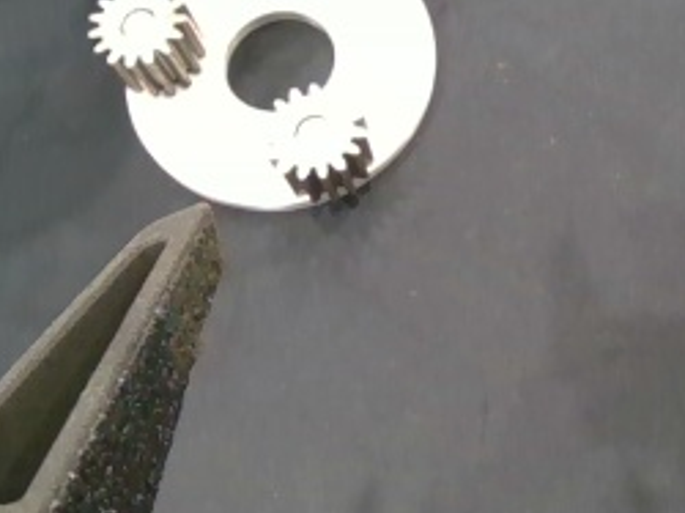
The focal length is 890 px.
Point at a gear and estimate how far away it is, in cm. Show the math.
Position in the image: (146, 28)
Edges: (115, 71), (182, 3)
Size in pixels = sqrt((182 - 115)**2 + (71 - 3)**2) = 95 px
Physical size ~ 4.1 cm
Distance = focal length * physical size / size in pixels = 890 * 4.1 / 95 = 38.4 cm
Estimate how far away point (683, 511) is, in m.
0.34
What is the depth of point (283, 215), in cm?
38.3
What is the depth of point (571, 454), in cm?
34.8
